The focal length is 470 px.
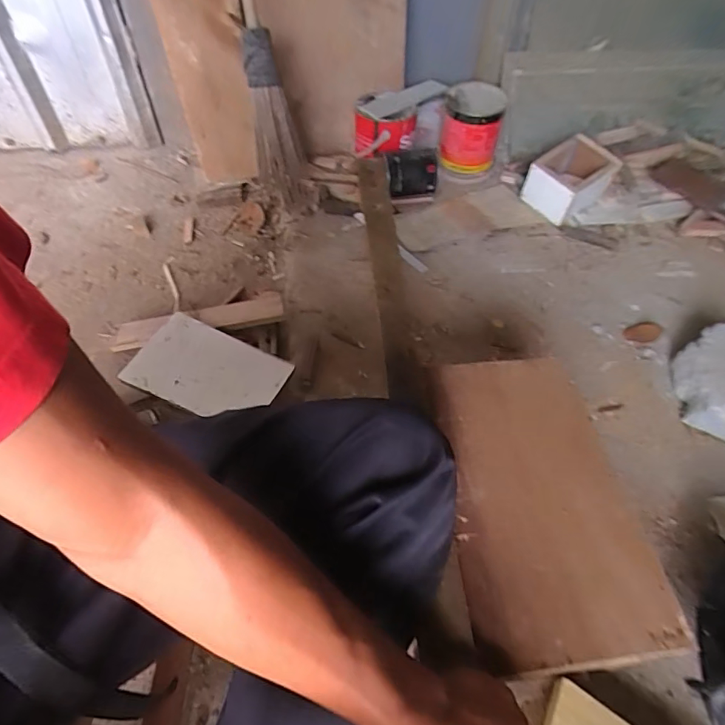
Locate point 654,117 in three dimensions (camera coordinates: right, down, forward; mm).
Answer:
(764, -642, 1229)

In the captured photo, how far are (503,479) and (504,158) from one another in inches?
40.91

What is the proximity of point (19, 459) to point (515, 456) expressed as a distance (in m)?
0.447

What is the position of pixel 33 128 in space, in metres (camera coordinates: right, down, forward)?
(-0.876, -0.622, 1.248)

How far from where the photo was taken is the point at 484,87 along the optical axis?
46.24 inches

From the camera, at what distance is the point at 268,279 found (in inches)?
40.41

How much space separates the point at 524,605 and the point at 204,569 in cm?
30.7

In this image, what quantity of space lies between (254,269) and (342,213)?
0.820ft

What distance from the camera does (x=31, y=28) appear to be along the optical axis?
1.115 metres

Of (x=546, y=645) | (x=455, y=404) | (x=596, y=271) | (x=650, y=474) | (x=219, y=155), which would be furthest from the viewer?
(x=219, y=155)

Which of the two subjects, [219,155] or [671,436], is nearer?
[671,436]

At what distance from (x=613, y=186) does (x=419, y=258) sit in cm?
54.4

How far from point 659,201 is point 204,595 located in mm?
1341

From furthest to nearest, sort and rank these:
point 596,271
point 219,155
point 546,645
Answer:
point 219,155
point 596,271
point 546,645

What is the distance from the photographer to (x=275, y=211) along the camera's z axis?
114.2cm

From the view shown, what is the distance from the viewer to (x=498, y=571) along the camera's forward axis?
1.430 feet

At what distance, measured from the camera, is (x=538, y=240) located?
1069 mm

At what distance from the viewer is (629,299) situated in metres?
0.955

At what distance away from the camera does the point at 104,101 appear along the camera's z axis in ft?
4.047

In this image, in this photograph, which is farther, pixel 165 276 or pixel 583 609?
pixel 165 276

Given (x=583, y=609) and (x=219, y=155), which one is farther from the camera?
(x=219, y=155)

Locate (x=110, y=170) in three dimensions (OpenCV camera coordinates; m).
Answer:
(-0.688, -0.524, 1.280)

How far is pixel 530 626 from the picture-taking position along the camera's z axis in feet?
1.335
